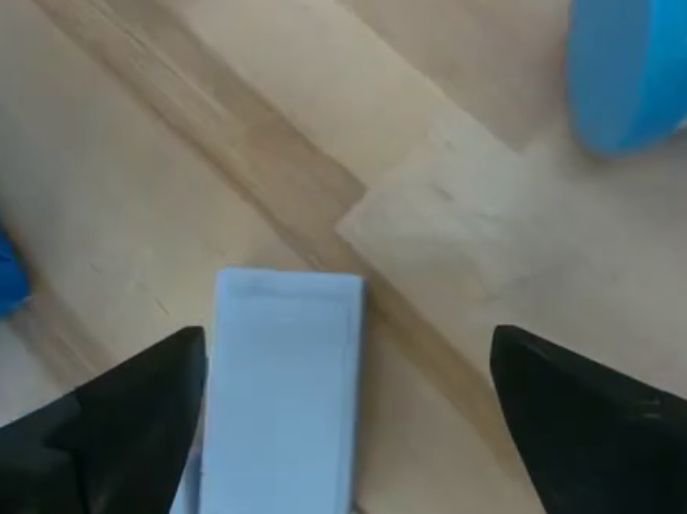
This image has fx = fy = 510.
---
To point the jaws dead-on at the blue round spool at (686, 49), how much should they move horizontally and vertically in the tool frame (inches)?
right by 2.1, then up by 2.3
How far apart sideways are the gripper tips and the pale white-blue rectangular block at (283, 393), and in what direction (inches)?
left by 0.6
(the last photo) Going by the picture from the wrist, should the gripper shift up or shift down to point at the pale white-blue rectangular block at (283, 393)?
down
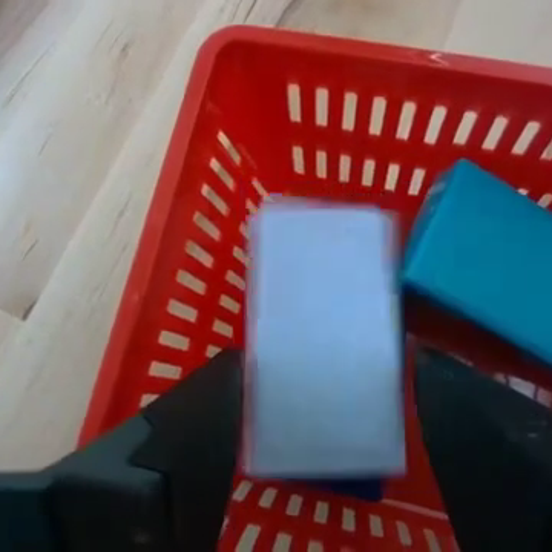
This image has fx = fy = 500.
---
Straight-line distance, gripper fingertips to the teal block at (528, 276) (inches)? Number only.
2.1
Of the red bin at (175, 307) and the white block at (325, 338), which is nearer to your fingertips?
white block
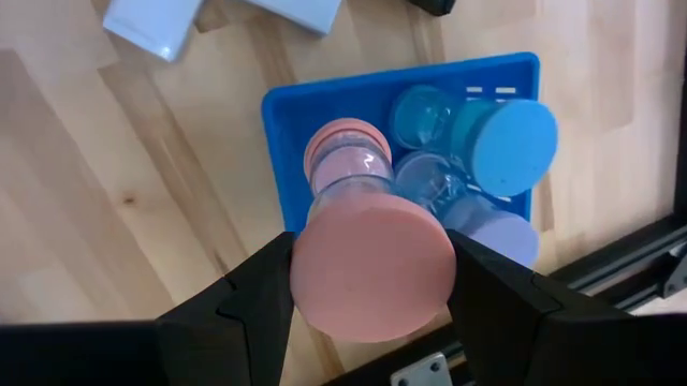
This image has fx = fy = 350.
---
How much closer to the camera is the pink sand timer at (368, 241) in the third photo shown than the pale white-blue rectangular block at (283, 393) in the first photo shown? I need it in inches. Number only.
1.0
